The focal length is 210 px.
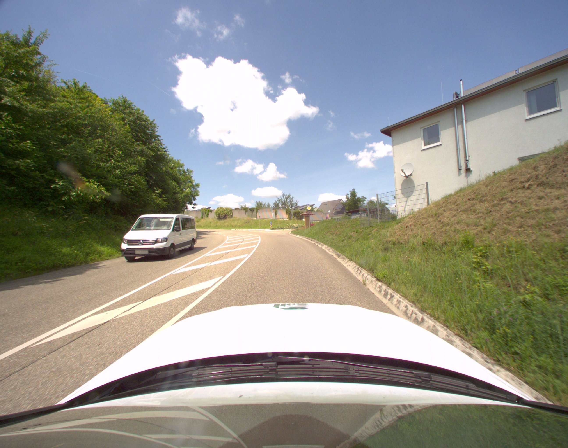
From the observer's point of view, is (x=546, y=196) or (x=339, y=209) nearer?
(x=546, y=196)

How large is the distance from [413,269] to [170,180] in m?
32.0

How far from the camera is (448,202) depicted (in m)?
6.80

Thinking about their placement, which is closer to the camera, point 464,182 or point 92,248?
point 464,182

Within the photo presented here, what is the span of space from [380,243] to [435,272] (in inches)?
142

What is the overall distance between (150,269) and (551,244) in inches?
404

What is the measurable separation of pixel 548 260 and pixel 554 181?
7.42ft

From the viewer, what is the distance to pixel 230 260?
377 inches

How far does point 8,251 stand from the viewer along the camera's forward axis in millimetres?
7772

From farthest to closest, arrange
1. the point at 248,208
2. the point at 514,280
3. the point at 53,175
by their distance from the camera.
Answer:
the point at 248,208 → the point at 53,175 → the point at 514,280

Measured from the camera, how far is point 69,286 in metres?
5.89

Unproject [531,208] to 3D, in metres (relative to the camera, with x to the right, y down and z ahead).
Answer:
(4.44, -0.26, 3.88)

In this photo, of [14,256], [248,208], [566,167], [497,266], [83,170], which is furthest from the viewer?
[248,208]

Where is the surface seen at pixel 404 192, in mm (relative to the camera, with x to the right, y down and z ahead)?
(6741, -1748, 12331)

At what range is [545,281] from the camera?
103 inches

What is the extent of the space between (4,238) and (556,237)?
50.7 ft

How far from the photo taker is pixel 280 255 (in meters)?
10.9

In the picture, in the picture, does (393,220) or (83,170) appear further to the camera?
(83,170)

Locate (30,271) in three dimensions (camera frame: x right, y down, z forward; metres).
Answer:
(-9.26, 1.73, 7.65)

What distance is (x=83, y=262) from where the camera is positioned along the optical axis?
986 cm

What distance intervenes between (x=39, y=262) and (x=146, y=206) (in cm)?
1034

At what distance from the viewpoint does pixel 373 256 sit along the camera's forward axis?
275 inches

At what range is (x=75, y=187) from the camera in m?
12.0
